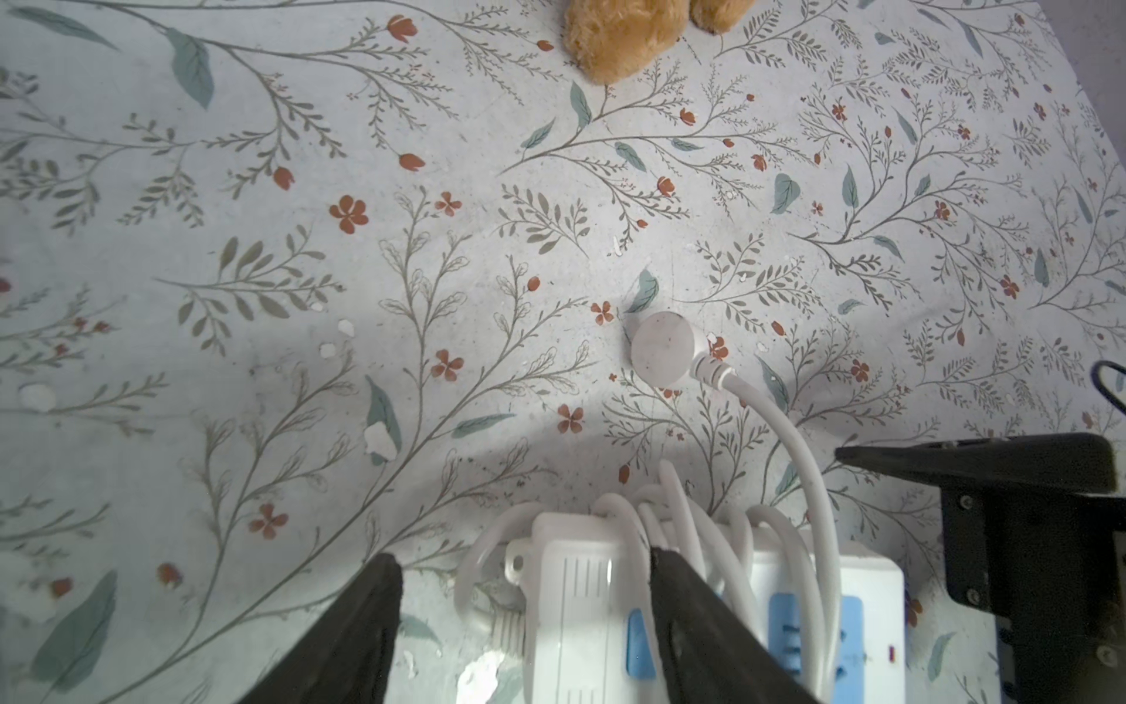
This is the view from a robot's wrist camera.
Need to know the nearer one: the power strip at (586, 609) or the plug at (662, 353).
Looking at the power strip at (586, 609) and the plug at (662, 353), what sits nearer the lens is the power strip.
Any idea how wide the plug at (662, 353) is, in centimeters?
The plug at (662, 353) has a width of 4.4cm.
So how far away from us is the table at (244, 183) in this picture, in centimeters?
The table at (244, 183) sits 16.8cm from the camera.
